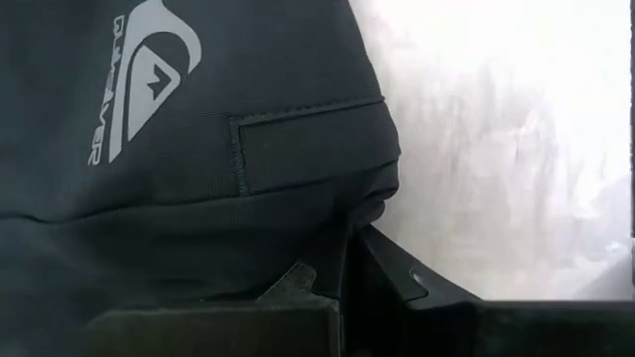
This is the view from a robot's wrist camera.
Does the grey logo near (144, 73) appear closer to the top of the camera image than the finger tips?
yes

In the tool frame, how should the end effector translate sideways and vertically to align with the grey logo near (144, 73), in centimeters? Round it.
left 7 cm, then up 5 cm

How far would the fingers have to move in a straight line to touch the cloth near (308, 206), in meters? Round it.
0.02 m

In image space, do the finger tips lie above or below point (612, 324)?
above

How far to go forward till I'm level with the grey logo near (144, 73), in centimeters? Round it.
2 cm

